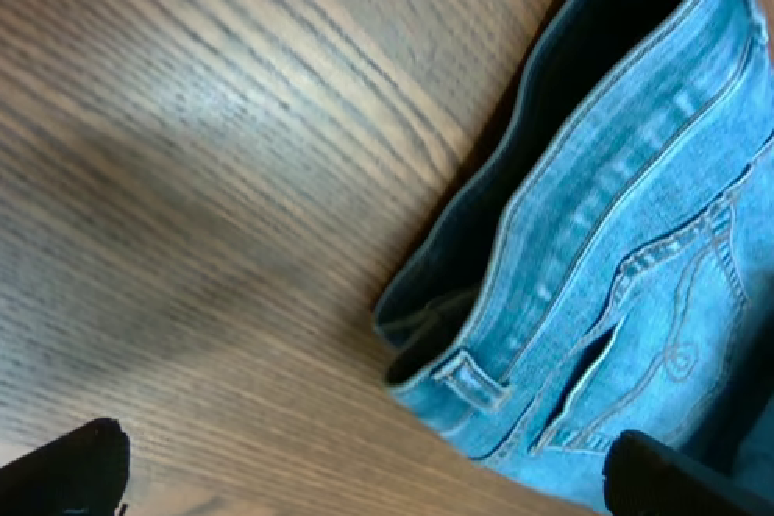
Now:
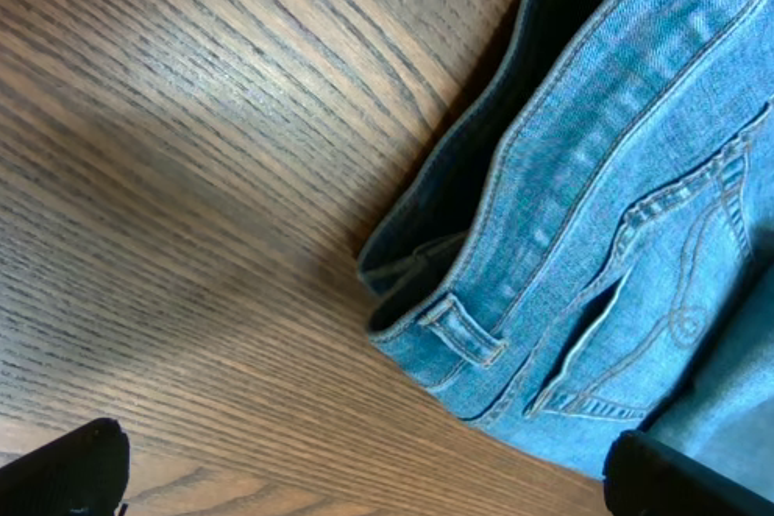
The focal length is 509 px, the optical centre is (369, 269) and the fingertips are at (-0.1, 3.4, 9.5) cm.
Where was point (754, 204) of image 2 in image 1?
[743, 247]
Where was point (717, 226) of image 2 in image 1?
[708, 268]
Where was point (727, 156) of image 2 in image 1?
[714, 212]
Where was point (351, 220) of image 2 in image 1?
[367, 260]
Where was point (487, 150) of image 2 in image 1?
[494, 212]
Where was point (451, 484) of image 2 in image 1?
[458, 512]
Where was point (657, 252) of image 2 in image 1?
[652, 294]
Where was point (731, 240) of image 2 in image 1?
[722, 280]
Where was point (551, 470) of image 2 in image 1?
[557, 504]
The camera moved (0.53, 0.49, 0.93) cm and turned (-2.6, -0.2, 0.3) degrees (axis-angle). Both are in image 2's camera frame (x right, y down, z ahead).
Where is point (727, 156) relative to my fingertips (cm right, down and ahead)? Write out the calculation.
In image 1: (714, 212)
Lens distortion: too large to triangulate
Estimated depth ≈ 20.8 cm
Right of the camera ≈ 14.8 cm
Down from the camera ≈ -4.7 cm
Offset = (right, down, depth) - fingertips = (14.8, -4.7, 20.8) - (-0.1, 3.4, 9.5) = (14.9, -8.1, 11.3) cm
Between the fingers? no
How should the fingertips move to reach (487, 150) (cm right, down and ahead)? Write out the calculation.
In image 1: (494, 212)
Lens distortion: too large to triangulate
Estimated depth ≈ 17.5 cm
Right of the camera = (x - centre x) * depth / focal length = (487 - 369) * 17.5 / 509 = 4.1 cm
Down from the camera = (y - centre y) * depth / focal length = (150 - 269) * 17.5 / 509 = -4.1 cm
Offset = (right, down, depth) - fingertips = (4.1, -4.1, 17.5) - (-0.1, 3.4, 9.5) = (4.2, -7.5, 8.0) cm
Between the fingers? no
